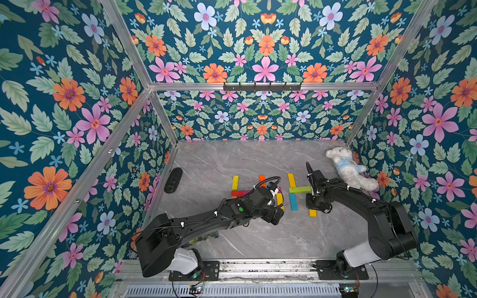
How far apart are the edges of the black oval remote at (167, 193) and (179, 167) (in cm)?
17.0
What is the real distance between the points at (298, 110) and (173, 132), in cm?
81.8
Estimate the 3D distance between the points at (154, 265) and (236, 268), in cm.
43.6
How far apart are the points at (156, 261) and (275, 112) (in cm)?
92.9
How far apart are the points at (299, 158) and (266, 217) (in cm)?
54.8
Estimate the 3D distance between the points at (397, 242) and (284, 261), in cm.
46.6
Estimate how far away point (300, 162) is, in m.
1.125
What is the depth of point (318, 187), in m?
0.685
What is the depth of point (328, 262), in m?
0.767
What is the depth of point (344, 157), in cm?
102.2
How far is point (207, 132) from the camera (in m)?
1.213
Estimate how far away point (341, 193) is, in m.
0.597
